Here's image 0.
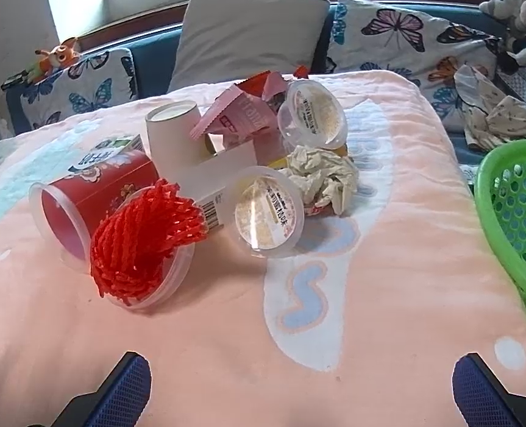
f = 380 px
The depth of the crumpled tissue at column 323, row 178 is 30.0 cm.
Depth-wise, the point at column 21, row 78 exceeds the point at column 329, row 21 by 25.1 cm.
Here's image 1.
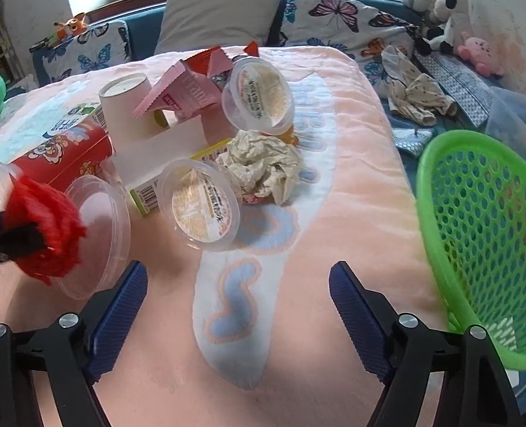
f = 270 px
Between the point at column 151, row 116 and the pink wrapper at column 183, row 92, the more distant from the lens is the point at column 151, row 116.
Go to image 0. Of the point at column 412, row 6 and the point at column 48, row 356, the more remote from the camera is the point at column 412, row 6.
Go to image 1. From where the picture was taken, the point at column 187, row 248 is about 20.3 cm away.
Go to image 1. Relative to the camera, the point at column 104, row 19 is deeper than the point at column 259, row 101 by 85.6 cm.
